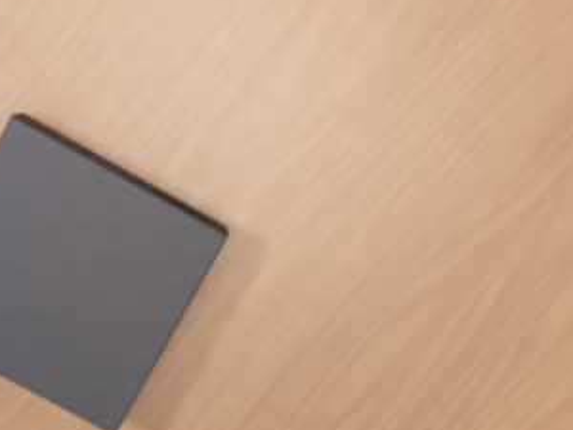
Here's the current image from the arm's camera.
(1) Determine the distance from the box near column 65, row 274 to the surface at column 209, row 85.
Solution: 0.084 m
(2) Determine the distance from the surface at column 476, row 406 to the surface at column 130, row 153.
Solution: 0.157 m
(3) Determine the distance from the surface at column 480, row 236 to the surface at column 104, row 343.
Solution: 0.141 m
